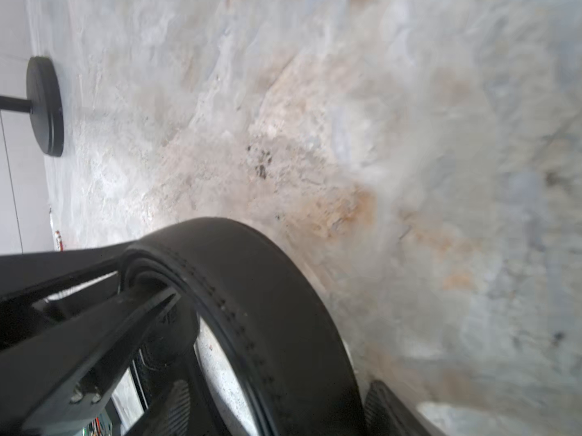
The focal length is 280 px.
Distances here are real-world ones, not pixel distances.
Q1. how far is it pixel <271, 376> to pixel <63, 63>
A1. about 45.4cm

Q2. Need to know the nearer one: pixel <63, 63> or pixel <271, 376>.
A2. pixel <271, 376>

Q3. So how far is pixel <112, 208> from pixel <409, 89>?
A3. about 29.6cm

